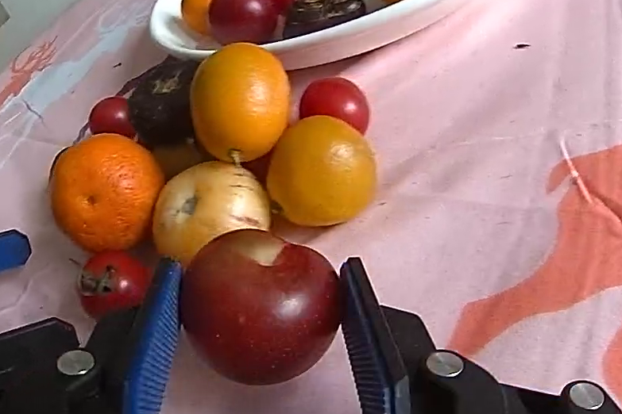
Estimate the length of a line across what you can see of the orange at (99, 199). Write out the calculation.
True size ≈ 4.5 cm
Edges: (84, 248), (121, 135)
Size in the image = √((121 − 84)² + (248 − 135)²) = 119 px
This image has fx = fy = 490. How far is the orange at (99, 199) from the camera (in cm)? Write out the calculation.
Depth = focal length × true size ÷ size in the image = 490 × 4.5 ÷ 119 = 18.5 cm
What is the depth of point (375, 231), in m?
0.157
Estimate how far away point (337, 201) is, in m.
0.154
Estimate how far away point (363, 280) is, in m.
0.108
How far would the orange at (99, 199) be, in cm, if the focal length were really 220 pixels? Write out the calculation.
Depth = focal length × true size ÷ size in the image = 220 × 4.5 ÷ 119 = 8.3 cm
